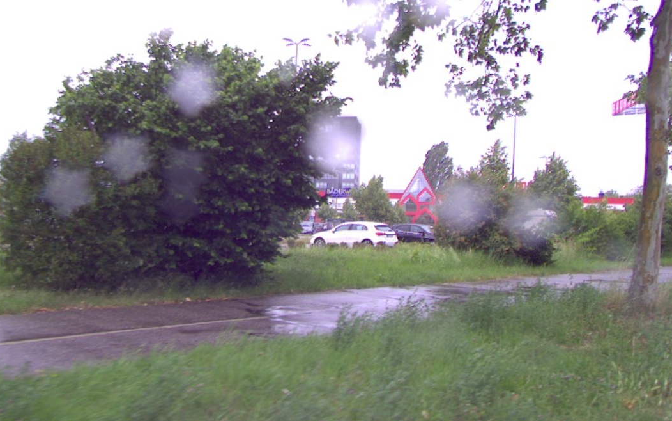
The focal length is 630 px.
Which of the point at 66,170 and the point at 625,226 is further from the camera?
the point at 625,226

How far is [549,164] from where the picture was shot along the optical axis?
4444 cm

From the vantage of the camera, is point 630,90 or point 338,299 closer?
point 338,299

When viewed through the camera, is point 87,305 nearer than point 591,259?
Yes

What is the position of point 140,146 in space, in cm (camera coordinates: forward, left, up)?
(1104, 350, 111)

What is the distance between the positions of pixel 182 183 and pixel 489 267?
39.4 feet

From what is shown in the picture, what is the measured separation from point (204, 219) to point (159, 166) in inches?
61.0

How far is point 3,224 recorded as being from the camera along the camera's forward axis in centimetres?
1030

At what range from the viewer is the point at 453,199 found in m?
24.6

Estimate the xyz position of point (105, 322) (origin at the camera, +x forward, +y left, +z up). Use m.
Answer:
(8.05, 3.06, -1.42)

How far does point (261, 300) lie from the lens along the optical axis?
11.1 meters

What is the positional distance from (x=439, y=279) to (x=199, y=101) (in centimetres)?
843

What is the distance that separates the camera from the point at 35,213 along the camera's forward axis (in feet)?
33.5

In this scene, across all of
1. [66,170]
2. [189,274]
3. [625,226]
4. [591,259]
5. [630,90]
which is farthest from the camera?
[625,226]

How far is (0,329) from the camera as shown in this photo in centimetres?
719

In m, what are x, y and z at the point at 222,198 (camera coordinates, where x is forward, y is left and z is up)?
(11.63, 2.12, 0.23)

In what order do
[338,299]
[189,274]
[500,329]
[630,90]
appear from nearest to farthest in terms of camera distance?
1. [500,329]
2. [338,299]
3. [189,274]
4. [630,90]

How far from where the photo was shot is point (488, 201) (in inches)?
909

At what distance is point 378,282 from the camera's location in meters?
15.4

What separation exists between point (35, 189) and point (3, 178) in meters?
1.41

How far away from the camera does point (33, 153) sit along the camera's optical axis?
420 inches

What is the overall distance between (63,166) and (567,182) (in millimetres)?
38424

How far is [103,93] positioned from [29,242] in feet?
9.91
